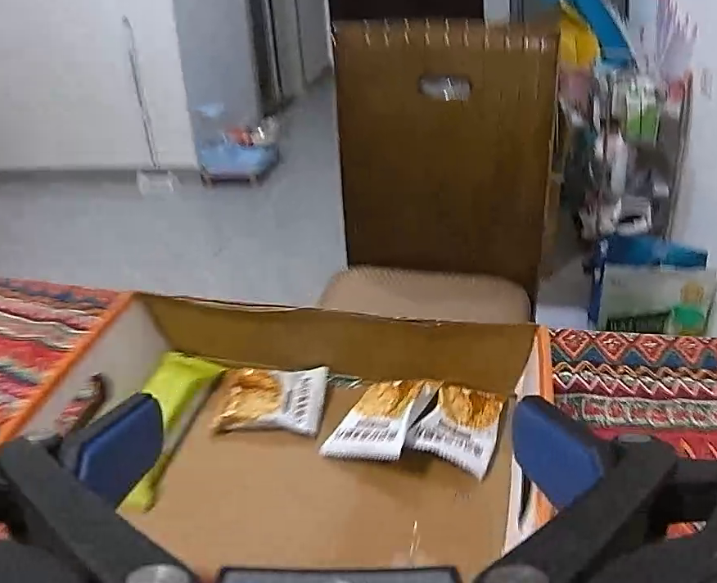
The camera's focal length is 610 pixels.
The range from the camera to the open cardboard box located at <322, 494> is 0.4 meters.
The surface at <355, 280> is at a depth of 1.1 meters.
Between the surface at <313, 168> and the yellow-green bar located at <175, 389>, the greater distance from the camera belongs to the surface at <313, 168>.
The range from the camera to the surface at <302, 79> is 4.1 meters.
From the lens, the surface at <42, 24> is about 2.5 meters away.
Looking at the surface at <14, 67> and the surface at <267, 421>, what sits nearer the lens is the surface at <267, 421>.
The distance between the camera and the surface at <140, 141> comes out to 2.7 meters.
